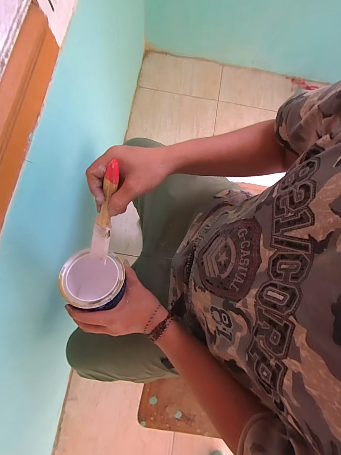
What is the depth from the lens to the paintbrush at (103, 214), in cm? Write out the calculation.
Edge pixels: (113, 160), (97, 259)
Physical size parallel to the image plane ≈ 14.9 cm
Size in pixels = √((113 − 97)² + (259 − 160)²) = 100 px
Focal length ≈ 220 px
Distance from the camera = focal length × physical size / size in pixels = 220 × 14.9 / 100 = 32.8 cm
